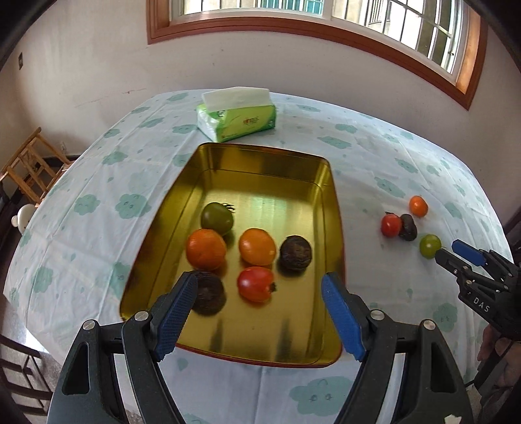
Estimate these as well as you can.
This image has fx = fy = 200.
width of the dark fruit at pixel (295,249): 1.3 inches.
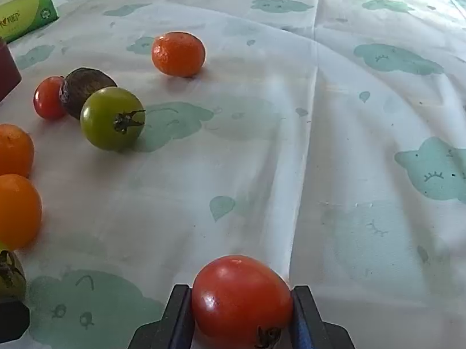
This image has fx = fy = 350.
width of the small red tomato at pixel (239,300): 1.3 inches.
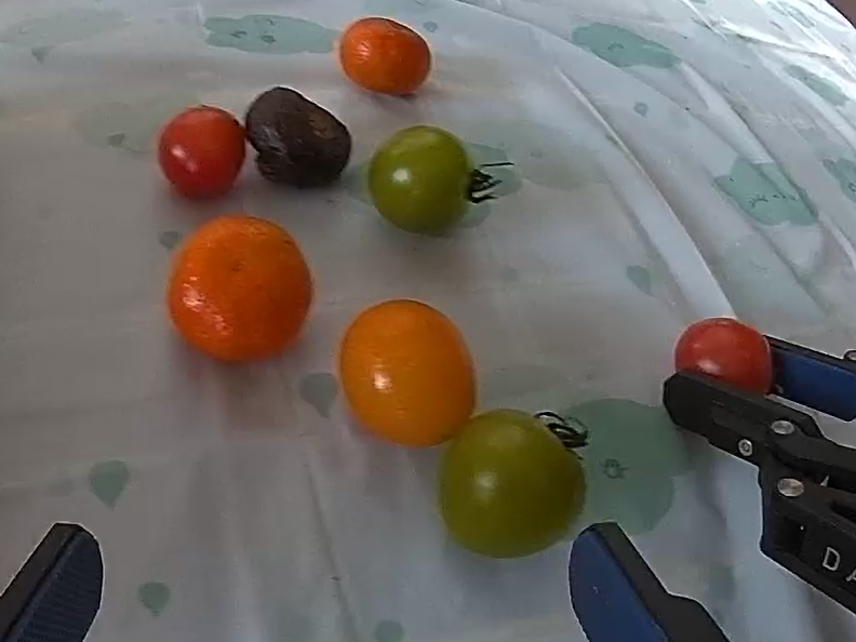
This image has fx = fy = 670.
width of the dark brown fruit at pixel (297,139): 1.5 inches.
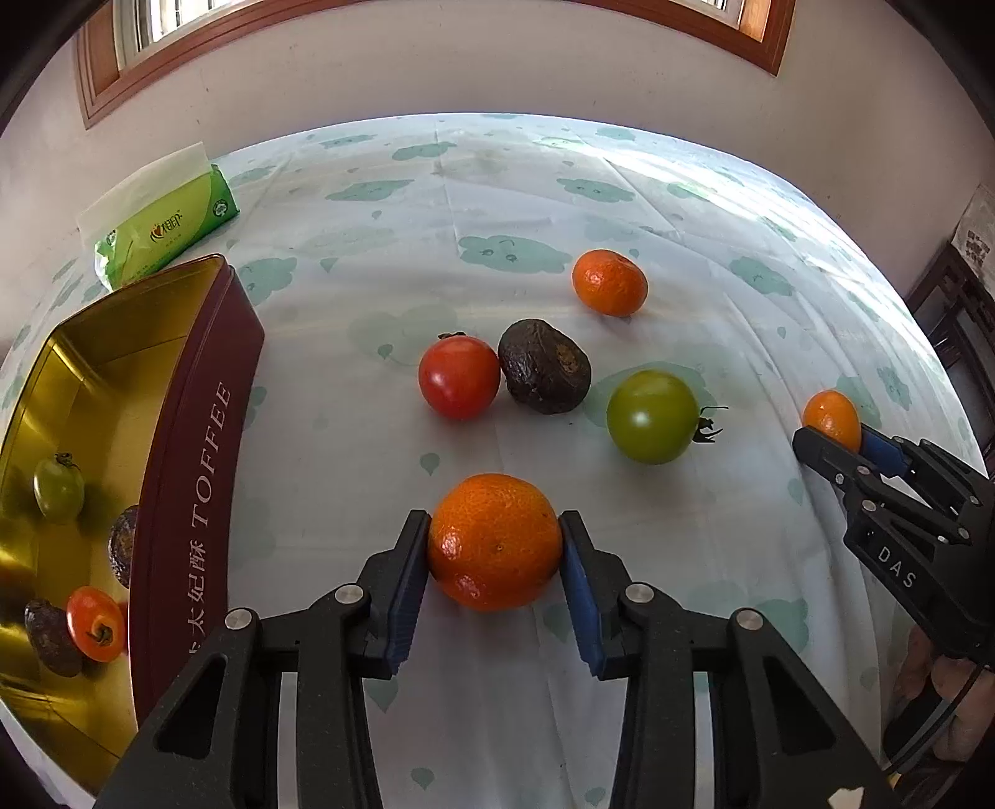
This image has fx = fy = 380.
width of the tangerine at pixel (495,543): 1.5 inches.
